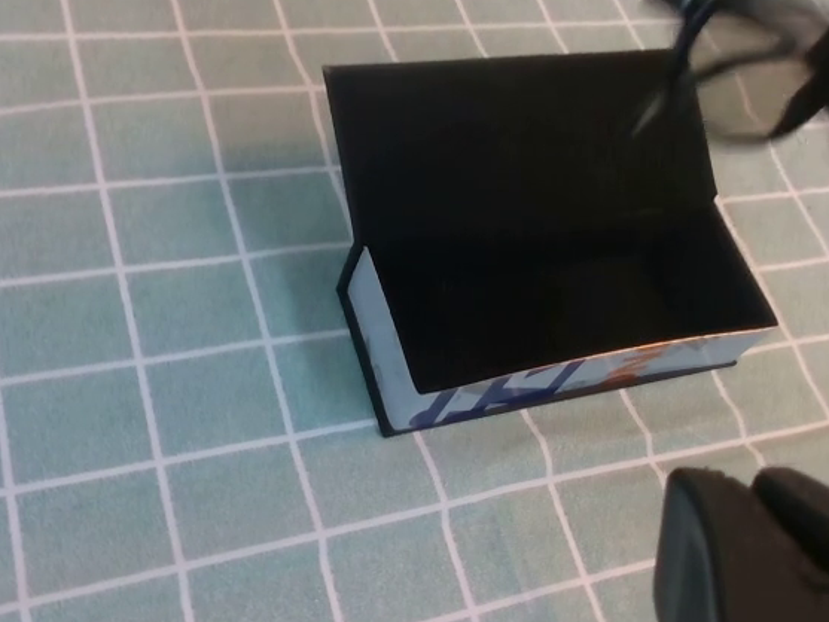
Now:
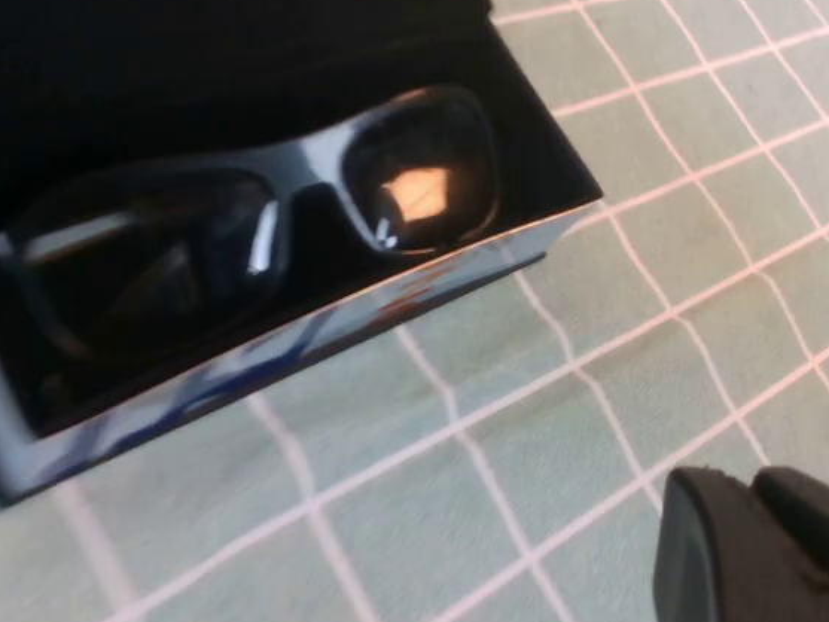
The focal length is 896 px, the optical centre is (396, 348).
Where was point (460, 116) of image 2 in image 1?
[683, 262]
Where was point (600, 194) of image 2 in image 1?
[776, 323]
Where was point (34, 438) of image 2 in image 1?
[418, 392]
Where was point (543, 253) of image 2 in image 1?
[735, 361]
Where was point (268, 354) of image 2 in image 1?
[537, 384]
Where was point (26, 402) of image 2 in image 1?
[418, 375]
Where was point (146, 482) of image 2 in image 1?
[459, 443]
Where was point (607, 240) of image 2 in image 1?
[788, 361]
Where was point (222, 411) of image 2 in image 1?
[506, 414]
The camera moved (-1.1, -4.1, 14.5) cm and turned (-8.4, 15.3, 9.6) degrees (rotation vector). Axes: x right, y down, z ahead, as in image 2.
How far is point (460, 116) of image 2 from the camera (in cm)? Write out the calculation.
Same point in image 1: (683, 262)
Lens distortion: small
With the camera's turn undone = (683, 262) rotated by (8.4, -15.3, -9.6) degrees = (411, 107)
Shift in x = 411 - 460 = -49 px
Pixels from centre = 411 - 396 = 15 px
Depth = (focal length * move right - pixels from centre * move ahead) / shift = (896 * (-1.1) - 15 * 14.5) / (-49) = (-985.6 - 217.5) / (-49) = -1203.1 / (-49) = 24.6 cm
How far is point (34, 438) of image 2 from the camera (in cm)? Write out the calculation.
Same point in image 1: (418, 392)
Lens distortion: small
With the camera's turn undone = (418, 392) rotated by (8.4, -15.3, -9.6) degrees = (171, 276)
Shift in y = 276 - 438 = -162 px
Pixels from centre = 276 - 348 = -72 px
Depth = (focal length * move down - pixels from centre * move ahead) / shift = (896 * (-4.1) - (-72) * 14.5) / (-162) = (-3673.6 - (-1044)) / (-162) = -2629.6 / (-162) = 16.2 cm
